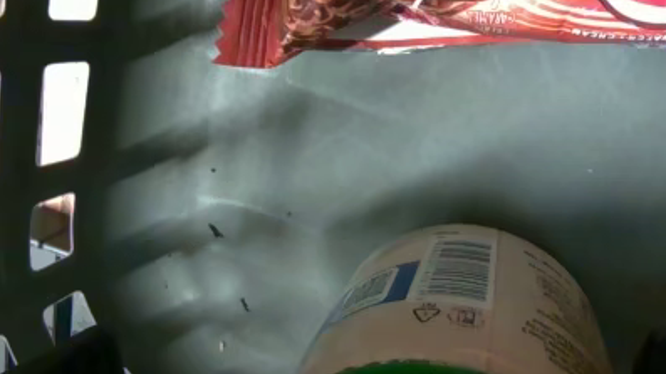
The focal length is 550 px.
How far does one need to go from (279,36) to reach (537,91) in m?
0.060

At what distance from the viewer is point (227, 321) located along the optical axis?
6.59 inches

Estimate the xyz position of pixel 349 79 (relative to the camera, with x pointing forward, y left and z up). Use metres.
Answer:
(0.135, -0.004, 0.027)

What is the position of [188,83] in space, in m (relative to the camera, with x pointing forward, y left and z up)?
(0.146, 0.038, 0.028)

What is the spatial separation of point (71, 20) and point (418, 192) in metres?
0.090

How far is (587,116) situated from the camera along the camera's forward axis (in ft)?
0.395

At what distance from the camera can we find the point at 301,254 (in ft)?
0.504

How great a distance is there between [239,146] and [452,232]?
0.201 feet

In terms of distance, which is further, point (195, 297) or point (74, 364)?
point (195, 297)

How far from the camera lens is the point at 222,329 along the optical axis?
169 mm

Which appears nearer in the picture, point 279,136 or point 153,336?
point 279,136

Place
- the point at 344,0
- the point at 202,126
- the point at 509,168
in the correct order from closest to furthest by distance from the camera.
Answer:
the point at 344,0
the point at 509,168
the point at 202,126

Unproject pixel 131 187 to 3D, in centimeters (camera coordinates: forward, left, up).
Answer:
(15.8, 5.6, 0.0)

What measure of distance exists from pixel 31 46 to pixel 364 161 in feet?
0.258

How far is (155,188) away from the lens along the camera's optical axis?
15.8 centimetres

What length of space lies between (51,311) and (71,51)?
0.069 m

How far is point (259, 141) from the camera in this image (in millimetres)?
147

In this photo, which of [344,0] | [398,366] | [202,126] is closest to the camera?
[398,366]

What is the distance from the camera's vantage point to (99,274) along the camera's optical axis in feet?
0.525

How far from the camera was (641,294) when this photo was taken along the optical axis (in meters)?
0.128

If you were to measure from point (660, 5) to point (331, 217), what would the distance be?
9.1 centimetres

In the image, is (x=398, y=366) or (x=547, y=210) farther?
(x=547, y=210)

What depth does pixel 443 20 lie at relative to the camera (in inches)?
4.11
